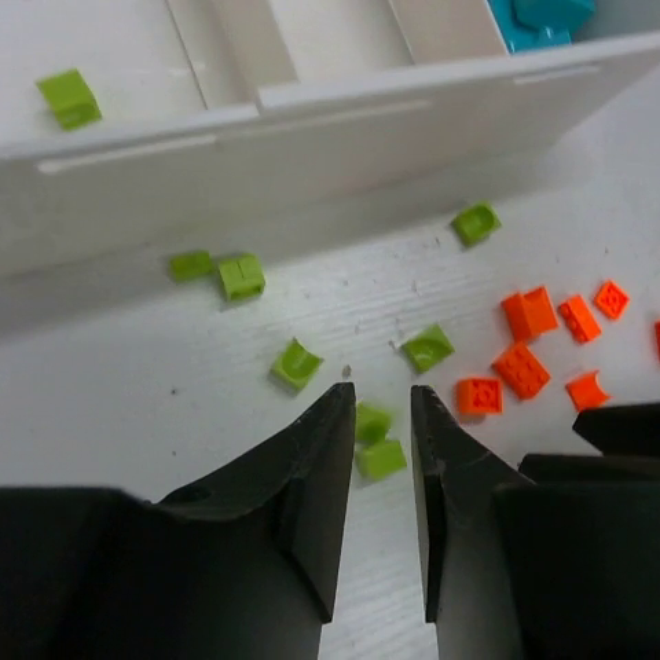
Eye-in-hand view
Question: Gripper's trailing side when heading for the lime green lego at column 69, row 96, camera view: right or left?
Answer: right

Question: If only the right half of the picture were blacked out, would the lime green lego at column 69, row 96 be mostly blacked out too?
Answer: no

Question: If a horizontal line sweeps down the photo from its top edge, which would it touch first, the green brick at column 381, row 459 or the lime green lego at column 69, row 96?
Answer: the lime green lego

